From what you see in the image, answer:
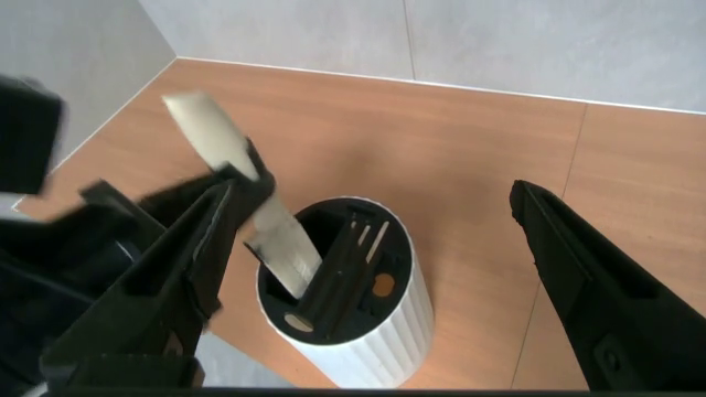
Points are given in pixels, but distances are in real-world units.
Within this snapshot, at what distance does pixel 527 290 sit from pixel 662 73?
35.9 cm

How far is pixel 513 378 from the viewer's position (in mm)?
407

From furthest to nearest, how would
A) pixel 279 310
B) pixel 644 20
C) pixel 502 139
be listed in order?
pixel 502 139
pixel 644 20
pixel 279 310

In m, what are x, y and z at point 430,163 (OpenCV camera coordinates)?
(0.138, -0.058, 0.627)

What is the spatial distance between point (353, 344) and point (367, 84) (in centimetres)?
62.2

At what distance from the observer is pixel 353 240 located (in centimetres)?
33.4

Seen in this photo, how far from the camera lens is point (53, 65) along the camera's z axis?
2.829 ft

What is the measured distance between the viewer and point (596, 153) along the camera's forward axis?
548mm

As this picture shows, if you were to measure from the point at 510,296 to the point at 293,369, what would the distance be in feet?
0.980

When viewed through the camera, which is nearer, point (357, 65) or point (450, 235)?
point (450, 235)

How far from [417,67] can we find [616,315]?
2.231ft

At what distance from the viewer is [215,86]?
3.180 feet

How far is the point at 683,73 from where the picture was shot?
1.588 ft

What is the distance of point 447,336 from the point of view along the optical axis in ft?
1.487

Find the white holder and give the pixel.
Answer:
(364, 330)

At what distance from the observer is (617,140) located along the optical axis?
1.801ft

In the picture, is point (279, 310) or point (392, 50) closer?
point (279, 310)

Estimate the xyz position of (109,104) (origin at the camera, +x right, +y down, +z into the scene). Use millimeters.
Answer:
(-668, -258, 991)
